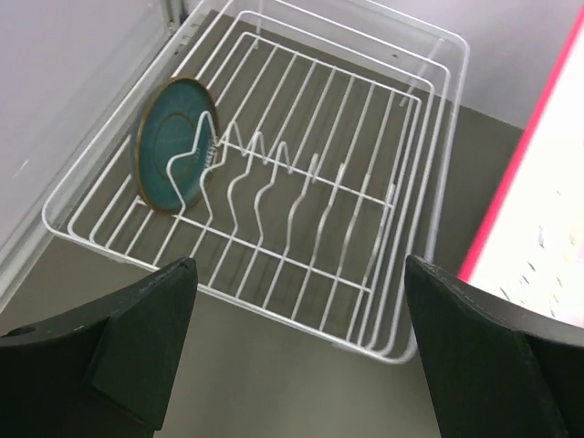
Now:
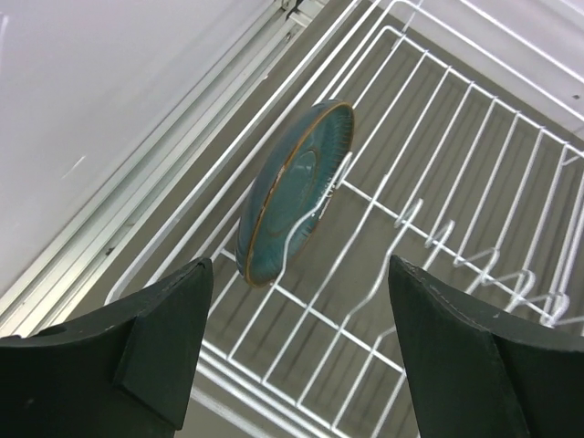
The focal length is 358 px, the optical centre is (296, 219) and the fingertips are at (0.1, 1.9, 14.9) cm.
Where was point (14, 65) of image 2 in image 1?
out of view
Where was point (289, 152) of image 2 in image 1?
[146, 111]
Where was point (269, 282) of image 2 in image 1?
[171, 212]
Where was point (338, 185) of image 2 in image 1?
[217, 144]
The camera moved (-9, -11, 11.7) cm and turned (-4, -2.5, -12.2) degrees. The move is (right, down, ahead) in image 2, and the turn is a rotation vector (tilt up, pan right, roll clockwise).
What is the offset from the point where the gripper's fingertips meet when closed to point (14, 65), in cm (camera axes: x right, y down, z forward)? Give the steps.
Match in image 1: out of view, so can't triangulate
Depth ≈ 18.6 cm
Right of the camera ≈ -14.9 cm
Down from the camera ≈ -8.1 cm
From the fingertips = (right, down, depth) - fingertips = (-14.9, -8.1, 18.6) - (0.1, 1.9, 14.9) = (-15.0, -10.0, 3.7) cm
Between the fingers? no
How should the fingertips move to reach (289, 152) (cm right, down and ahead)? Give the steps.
Match in image 1: (146, 111)
Lens distortion: small
With the camera's turn undone = (146, 111) rotated by (4, 2.5, 12.2) degrees = (189, 57)
Shift in x = 189 - 289 = -100 px
Pixels from centre = 189 - 296 = -107 px
Depth = (focal length × move right - pixels from centre × move ahead) / shift = (358 × (-9) - (-107) × 11.7) / (-100) = (-3222 - (-1251.9)) / (-100) = -1970.1 / (-100) = 19.7 cm
Right of the camera = (x - centre x) × depth / focal length = (289 - 296) × 19.7 / 358 = -0.4 cm
Down from the camera = (y - centre y) × depth / focal length = (152 - 219) × 19.7 / 358 = -3.7 cm
From the fingertips = (right, down, depth) - fingertips = (-0.4, -3.7, 19.7) - (0.1, 1.9, 14.9) = (-0.5, -5.6, 4.8) cm
Between the fingers? no
